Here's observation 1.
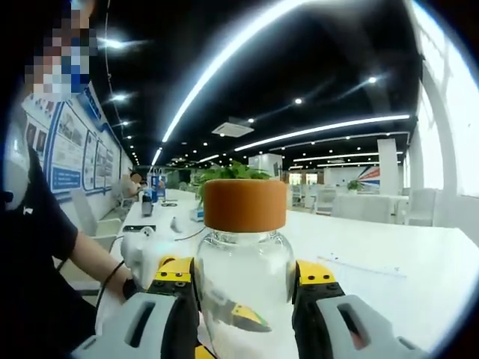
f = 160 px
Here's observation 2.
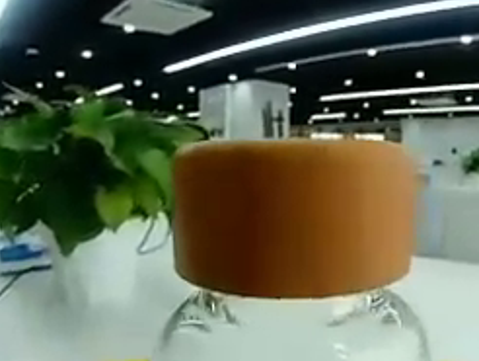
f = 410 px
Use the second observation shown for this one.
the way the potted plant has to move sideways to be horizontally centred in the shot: right.
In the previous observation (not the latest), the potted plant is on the right.
